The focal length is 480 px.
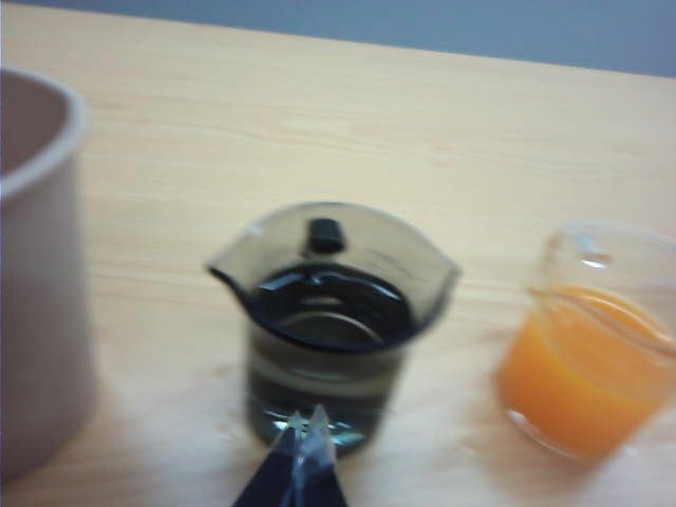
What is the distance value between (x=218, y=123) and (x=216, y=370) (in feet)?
0.62

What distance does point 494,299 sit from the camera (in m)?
0.22

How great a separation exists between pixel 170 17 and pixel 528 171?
0.35 meters

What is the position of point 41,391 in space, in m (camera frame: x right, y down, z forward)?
(-0.077, 0.034, 0.121)

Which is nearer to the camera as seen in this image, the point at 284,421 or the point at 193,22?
the point at 284,421

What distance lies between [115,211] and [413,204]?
5.95 inches

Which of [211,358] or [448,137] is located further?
[448,137]

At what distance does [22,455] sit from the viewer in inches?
4.97

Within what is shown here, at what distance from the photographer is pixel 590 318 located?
0.15 meters

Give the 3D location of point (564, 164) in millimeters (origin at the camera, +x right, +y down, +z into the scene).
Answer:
(149, -62, 330)

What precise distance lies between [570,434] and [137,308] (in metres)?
0.16

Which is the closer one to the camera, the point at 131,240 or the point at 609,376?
the point at 609,376

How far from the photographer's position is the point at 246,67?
0.38 metres

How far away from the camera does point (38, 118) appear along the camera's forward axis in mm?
114

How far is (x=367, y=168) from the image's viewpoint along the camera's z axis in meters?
0.29

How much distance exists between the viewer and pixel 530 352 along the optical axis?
157mm

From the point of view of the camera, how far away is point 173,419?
0.15 m
